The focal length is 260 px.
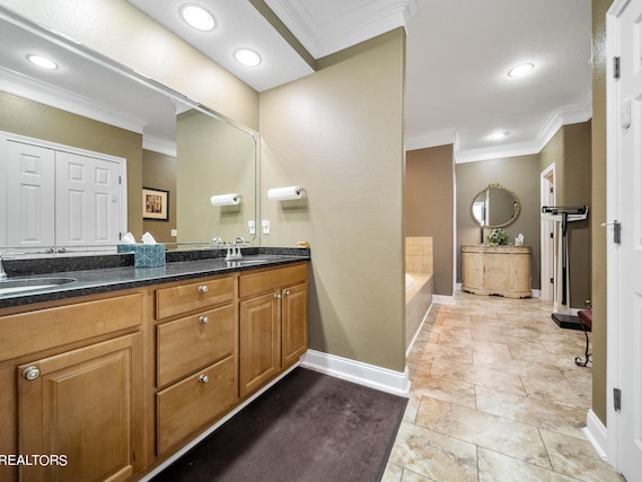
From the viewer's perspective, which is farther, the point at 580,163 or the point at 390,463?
the point at 580,163

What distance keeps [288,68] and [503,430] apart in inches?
112

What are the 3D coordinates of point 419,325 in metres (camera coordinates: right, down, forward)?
(1.14, 0.98, 2.98)

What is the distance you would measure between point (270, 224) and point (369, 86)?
1.37 m

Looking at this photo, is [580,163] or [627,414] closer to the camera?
[627,414]

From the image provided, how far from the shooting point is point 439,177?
413cm

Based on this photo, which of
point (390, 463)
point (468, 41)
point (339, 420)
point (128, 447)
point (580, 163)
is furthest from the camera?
point (580, 163)

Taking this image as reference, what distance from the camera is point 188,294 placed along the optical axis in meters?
1.20

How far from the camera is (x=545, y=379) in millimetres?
1893

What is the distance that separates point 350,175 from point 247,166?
3.24 feet

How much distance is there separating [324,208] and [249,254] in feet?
2.71

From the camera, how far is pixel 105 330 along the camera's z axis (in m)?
0.93

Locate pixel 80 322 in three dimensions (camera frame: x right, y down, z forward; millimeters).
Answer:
(-796, 269, 871)

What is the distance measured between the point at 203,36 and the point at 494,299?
5.12m

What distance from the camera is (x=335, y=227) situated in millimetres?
2045

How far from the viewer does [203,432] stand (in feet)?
4.53

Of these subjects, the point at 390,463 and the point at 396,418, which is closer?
the point at 390,463

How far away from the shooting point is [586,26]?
199 cm

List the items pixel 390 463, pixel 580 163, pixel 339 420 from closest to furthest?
pixel 390 463
pixel 339 420
pixel 580 163

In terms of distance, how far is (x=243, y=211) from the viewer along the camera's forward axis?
2347 mm

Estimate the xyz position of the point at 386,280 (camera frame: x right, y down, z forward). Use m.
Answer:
(0.47, 0.28, 1.85)

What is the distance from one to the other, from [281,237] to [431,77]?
2262 millimetres

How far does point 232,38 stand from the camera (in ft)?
5.85
